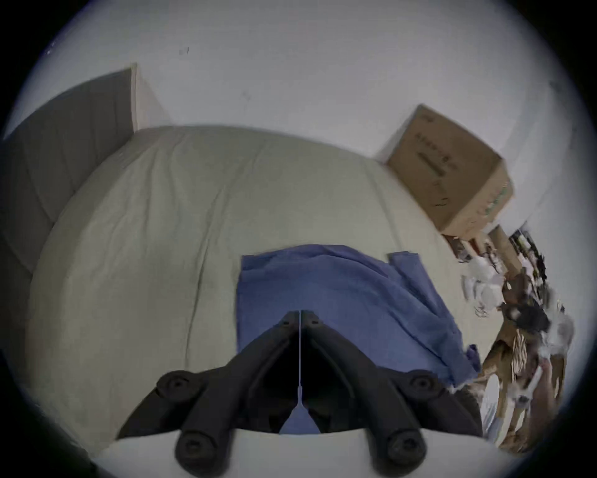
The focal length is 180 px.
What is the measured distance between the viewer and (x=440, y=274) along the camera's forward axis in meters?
0.470

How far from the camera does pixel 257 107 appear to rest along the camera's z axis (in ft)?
2.182

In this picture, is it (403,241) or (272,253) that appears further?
(403,241)

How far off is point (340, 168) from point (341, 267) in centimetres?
50.6

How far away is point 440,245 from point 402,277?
0.408 m

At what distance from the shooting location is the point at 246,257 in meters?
0.310

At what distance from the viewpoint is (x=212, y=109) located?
0.619 metres

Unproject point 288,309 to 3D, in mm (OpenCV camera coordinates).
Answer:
(-17, 114, 274)

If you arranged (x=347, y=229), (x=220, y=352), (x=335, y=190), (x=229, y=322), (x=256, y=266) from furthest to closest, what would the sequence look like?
(x=335, y=190) → (x=347, y=229) → (x=256, y=266) → (x=229, y=322) → (x=220, y=352)

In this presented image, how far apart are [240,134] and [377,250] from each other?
71.6cm

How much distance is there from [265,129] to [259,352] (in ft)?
3.051

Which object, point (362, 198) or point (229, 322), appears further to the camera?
point (362, 198)

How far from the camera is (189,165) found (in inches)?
17.18

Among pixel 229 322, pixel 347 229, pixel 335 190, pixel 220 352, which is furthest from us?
pixel 335 190

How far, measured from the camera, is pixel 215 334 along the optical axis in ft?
0.709

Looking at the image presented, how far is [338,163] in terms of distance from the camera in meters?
0.726

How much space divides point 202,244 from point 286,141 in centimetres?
64.0

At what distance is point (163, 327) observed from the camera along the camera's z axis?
193 mm

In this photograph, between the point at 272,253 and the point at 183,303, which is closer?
the point at 183,303

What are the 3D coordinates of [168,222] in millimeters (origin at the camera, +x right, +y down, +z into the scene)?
(-270, -36, 303)

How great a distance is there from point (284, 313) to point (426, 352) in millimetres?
337

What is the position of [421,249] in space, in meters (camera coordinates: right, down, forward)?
(0.425, 0.032, 0.517)

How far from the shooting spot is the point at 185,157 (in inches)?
18.19
